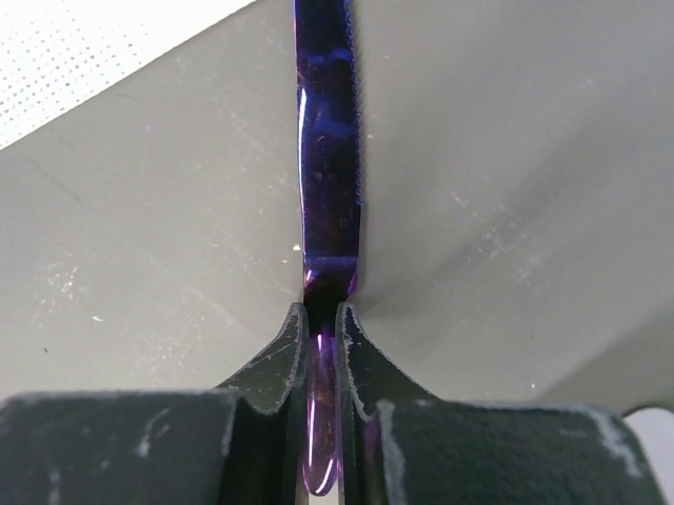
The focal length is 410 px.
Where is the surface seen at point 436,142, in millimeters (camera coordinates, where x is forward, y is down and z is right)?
(124, -34, 30)

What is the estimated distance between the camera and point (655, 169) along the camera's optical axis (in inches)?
4.66

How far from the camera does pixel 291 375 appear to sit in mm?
84

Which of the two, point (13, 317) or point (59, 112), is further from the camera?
point (13, 317)

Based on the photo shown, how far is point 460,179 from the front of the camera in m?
0.127

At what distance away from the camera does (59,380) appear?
0.184 meters

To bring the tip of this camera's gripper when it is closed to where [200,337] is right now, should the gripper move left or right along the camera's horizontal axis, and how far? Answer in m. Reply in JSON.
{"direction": "left", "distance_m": 0.051}

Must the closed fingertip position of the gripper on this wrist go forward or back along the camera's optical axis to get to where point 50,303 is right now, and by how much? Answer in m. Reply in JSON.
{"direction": "forward", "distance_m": 0.020}

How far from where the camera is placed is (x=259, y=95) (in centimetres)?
12.6

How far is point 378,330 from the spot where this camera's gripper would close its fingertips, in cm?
2.0

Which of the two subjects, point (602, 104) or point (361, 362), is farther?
point (602, 104)

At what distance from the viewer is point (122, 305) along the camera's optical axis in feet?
0.538

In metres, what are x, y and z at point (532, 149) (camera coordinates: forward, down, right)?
(0.121, -0.031, 0.058)

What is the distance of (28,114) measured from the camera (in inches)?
5.43

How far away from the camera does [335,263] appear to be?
5.49 inches

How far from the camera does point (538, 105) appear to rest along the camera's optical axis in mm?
116

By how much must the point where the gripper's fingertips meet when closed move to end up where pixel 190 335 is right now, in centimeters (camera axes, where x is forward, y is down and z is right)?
(1.6, 1.2, -5.5)

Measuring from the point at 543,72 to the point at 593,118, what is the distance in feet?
0.064

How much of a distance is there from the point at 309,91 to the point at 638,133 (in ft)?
0.310

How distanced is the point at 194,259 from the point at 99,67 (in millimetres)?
69

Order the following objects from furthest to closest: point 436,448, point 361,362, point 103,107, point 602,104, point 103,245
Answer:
point 103,245 > point 103,107 > point 602,104 > point 361,362 > point 436,448

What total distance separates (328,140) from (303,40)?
28 mm

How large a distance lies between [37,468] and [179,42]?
125 mm

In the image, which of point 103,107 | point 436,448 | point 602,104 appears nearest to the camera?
point 436,448

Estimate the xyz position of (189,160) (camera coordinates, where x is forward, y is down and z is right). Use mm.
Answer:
(137, -32, -49)

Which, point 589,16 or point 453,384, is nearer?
point 589,16

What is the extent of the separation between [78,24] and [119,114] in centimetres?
2.7
